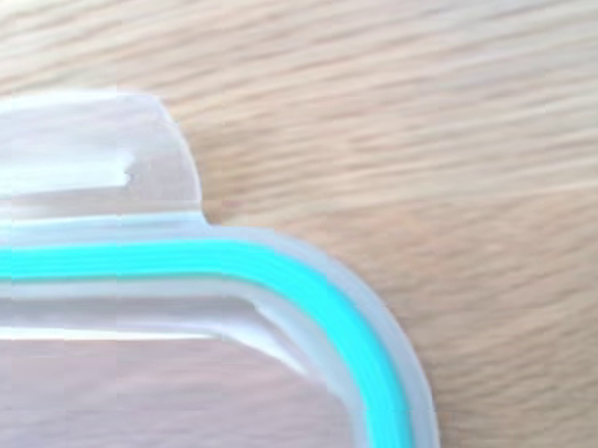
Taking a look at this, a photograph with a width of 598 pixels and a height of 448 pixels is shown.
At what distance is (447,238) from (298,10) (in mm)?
48

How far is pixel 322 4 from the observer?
0.555 feet

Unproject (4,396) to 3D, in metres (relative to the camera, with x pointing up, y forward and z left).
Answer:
(-0.034, 0.190, 0.057)

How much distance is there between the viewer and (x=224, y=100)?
17.6 centimetres

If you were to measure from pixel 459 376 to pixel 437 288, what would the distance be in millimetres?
14

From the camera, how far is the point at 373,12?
0.542ft

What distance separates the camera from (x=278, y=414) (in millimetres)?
167

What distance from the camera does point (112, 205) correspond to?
7.15 inches

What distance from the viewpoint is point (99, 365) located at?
182 mm

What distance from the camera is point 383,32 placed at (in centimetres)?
16.4

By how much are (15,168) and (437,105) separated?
86mm

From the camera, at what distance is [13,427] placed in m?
0.189

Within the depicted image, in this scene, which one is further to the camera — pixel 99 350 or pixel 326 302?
pixel 99 350

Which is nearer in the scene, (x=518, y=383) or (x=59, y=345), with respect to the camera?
(x=518, y=383)

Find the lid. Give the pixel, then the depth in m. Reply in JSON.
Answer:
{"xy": [124, 420], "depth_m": 0.179}

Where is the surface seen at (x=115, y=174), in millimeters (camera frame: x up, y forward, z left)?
(9, 182, 34)
